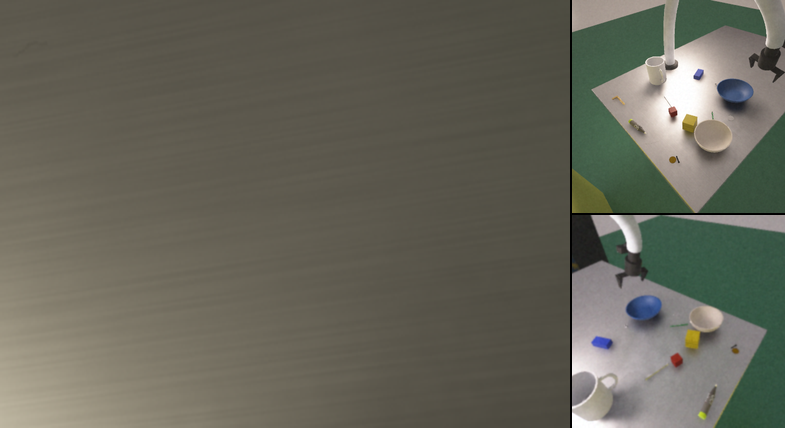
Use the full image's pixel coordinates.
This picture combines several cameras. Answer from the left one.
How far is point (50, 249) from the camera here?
0.741 ft

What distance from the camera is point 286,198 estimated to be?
0.215 meters

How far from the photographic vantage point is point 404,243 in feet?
0.679

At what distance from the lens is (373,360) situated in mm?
203
